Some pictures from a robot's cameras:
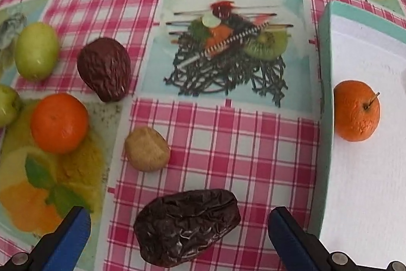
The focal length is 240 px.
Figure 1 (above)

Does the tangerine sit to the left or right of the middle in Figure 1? left
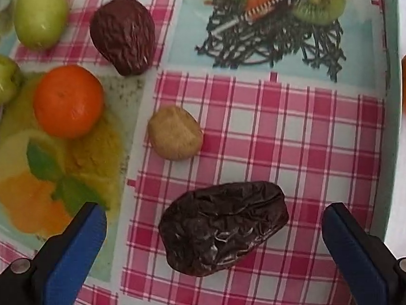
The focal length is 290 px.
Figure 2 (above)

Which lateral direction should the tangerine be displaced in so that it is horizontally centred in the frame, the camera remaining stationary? right
